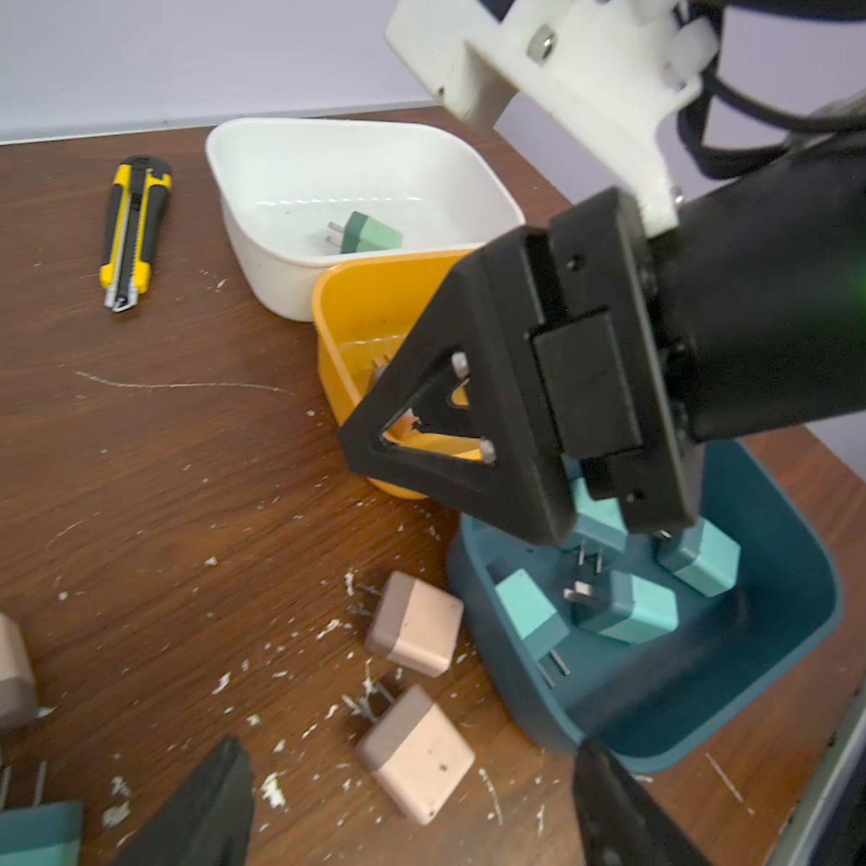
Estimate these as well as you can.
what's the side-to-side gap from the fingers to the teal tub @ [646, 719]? 5.4 inches right
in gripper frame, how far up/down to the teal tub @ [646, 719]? 6.0 inches down
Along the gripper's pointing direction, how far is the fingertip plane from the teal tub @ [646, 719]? 4.9 inches
